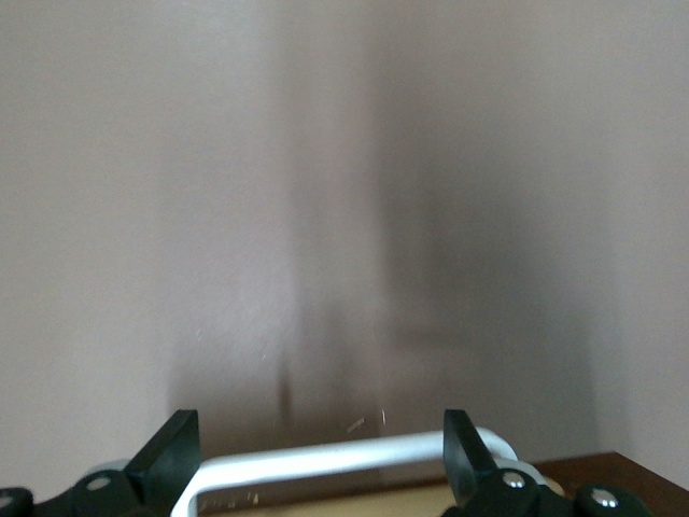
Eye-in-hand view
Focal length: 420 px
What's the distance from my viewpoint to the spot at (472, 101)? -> ~36.3 centimeters
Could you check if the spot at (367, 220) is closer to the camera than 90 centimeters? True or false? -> true
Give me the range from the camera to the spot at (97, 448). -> ~33.1 centimeters
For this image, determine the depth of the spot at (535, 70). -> ~36.8 centimeters
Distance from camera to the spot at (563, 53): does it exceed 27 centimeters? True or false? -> true
